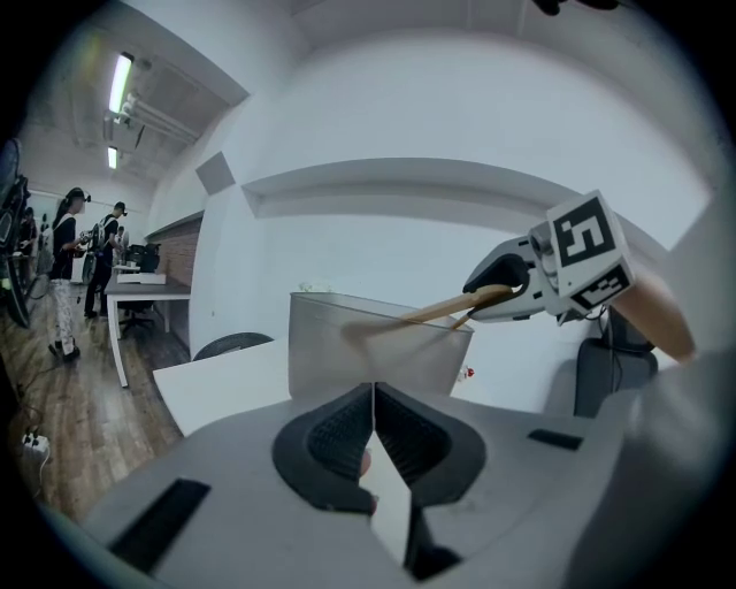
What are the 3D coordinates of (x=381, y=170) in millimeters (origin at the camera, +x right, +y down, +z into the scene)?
(46, -465, 570)

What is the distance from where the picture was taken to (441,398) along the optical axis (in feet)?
0.88

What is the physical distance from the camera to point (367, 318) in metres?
0.27

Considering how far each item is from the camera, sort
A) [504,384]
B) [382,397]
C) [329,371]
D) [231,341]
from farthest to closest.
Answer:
[231,341], [504,384], [329,371], [382,397]

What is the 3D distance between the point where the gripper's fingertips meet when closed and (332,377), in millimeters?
224

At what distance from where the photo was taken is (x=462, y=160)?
417 millimetres

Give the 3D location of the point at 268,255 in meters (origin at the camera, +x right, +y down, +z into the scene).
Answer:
(-0.546, -0.209, 0.856)

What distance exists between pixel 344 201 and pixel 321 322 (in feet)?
2.03

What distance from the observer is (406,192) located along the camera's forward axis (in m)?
0.62

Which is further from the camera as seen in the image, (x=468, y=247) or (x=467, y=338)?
(x=468, y=247)

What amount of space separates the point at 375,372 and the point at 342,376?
63 millimetres

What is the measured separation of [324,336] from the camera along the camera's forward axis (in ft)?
0.96

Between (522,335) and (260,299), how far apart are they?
1.23 metres

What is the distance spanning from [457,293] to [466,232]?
0.22 metres

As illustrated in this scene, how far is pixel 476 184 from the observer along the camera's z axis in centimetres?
50.9

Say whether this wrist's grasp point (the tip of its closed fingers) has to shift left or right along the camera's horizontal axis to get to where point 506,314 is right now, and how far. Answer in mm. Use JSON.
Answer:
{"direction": "right", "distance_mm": 154}

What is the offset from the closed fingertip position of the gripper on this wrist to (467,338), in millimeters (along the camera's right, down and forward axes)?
(149, 18, 139)

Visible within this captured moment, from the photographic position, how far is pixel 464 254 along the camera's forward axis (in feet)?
1.84

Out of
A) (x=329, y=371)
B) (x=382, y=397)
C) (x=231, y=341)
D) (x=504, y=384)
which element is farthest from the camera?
(x=231, y=341)

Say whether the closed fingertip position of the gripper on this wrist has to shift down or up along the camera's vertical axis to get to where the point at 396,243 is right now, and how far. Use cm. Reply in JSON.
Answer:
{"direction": "up", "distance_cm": 24.7}

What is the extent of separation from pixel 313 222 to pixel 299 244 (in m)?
0.12

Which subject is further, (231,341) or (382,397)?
(231,341)

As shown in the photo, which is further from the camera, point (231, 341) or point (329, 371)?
point (231, 341)

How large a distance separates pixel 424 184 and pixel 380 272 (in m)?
0.39

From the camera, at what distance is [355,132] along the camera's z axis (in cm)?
52.9

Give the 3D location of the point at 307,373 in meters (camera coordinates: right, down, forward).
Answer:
(-0.119, 0.154, 0.310)

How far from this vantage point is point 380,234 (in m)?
0.66
